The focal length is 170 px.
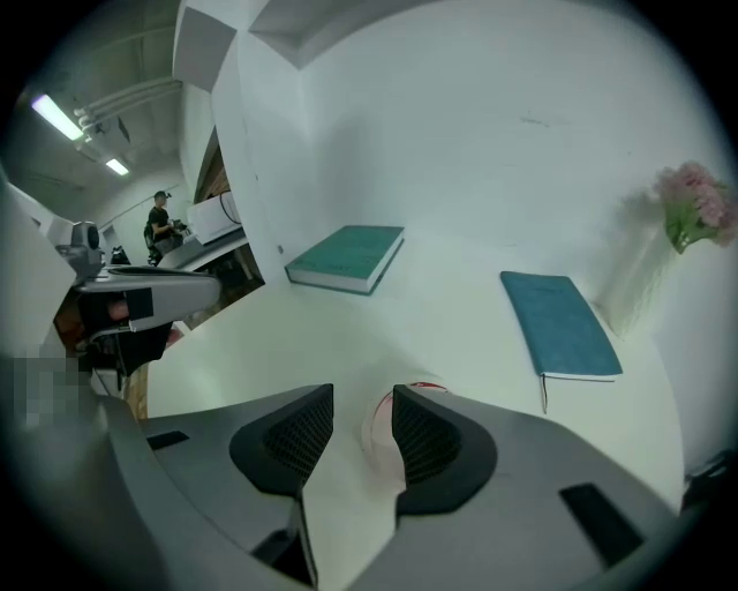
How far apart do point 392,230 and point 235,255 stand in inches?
83.01

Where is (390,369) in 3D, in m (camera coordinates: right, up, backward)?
(0.023, -0.075, -0.175)

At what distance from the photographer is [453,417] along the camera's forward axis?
6.0cm

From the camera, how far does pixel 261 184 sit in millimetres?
376

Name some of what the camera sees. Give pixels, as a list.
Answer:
- tape [377, 425]

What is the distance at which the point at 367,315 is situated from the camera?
238 millimetres

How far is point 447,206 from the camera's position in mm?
306

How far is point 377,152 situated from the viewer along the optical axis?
0.322 m

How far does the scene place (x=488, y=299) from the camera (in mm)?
230

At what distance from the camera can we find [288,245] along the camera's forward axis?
0.518 meters

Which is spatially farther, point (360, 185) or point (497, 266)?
point (360, 185)

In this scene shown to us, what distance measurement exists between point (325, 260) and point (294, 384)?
21.5cm

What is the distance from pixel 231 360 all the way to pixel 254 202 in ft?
1.653

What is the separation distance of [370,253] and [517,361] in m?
0.271

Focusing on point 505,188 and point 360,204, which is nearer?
point 505,188

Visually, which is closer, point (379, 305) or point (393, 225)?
point (379, 305)

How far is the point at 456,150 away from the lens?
23.4 centimetres

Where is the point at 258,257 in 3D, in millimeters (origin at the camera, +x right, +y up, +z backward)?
(-502, 185, -714)
